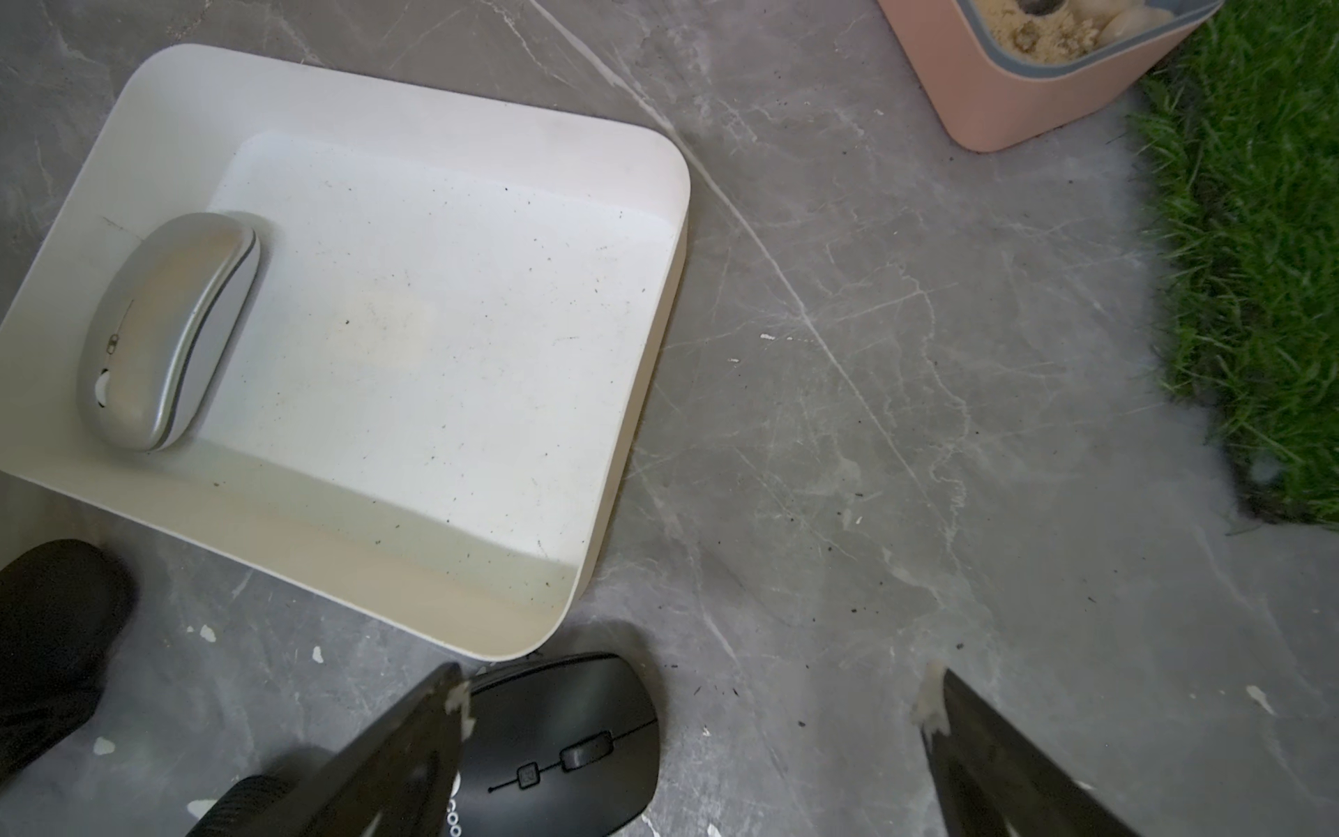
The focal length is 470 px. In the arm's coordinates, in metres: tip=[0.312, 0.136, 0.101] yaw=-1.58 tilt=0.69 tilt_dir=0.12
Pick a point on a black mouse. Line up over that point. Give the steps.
Black mouse: at (560, 754)
Spot straight below the gripper: (703, 612)
Error right in the image ~ -0.048 m
Error up in the image ~ -0.040 m
Image right, in the arm's axes = (cos(yaw), sin(yaw)) = (cos(-1.58), sin(-1.58)) = (-0.009, -1.000)
Image up, in the arm's axes = (-sin(yaw), cos(yaw)) = (1.000, -0.009)
Move = error right * image right + error up * image up = -0.048 * (-0.009, -1.000) + (-0.040) * (1.000, -0.009) = (-0.040, 0.048) m
New position = tip + move = (0.312, 0.136) + (-0.040, 0.048) = (0.272, 0.184) m
Length of the move = sqrt((-0.040)**2 + 0.048**2) = 0.062 m
Already lined up (within 0.02 m)? 0.062 >= 0.02, so no
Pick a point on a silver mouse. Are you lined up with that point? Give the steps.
Silver mouse: at (174, 298)
Spot straight below the gripper: (703, 612)
Error right in the image ~ -0.243 m
Error up in the image ~ 0.126 m
Image right, in the arm's axes = (cos(yaw), sin(yaw)) = (cos(-1.58), sin(-1.58)) = (-0.009, -1.000)
Image up, in the arm's axes = (-sin(yaw), cos(yaw)) = (1.000, -0.009)
Move = error right * image right + error up * image up = -0.243 * (-0.009, -1.000) + 0.126 * (1.000, -0.009) = (0.128, 0.242) m
New position = tip + move = (0.312, 0.136) + (0.128, 0.242) = (0.440, 0.378) m
Length of the move = sqrt(0.128**2 + 0.242**2) = 0.274 m
Lined up (within 0.02 m)? 0.274 >= 0.02, so no
